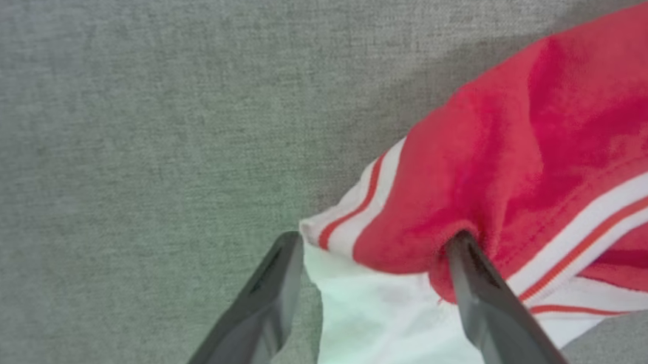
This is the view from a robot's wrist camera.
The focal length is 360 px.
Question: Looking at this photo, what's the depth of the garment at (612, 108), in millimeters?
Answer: 98

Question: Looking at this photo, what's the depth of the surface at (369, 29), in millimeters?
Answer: 104

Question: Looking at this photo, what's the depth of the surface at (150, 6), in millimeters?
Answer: 111

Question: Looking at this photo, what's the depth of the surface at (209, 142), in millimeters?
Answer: 116

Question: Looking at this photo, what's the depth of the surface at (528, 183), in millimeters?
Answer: 103

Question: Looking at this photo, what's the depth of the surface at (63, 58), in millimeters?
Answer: 116

